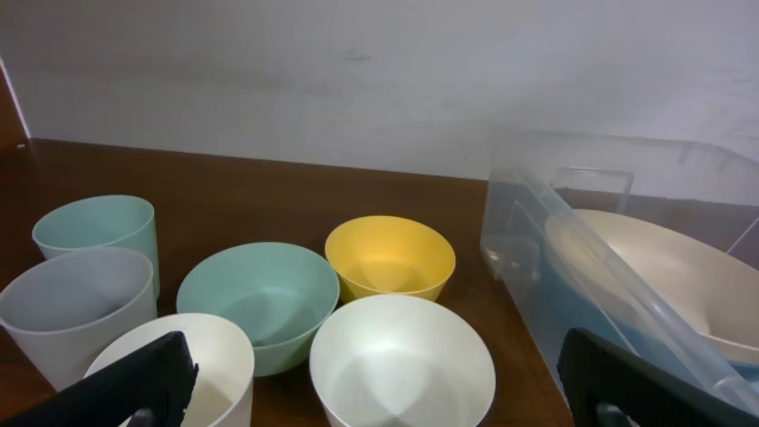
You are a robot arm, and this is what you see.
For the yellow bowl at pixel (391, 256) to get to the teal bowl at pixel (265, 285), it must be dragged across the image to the left.
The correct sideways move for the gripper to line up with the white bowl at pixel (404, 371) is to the right.
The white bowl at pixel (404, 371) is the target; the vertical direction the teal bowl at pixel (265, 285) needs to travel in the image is down.
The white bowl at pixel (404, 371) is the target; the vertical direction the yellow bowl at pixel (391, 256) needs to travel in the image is down.
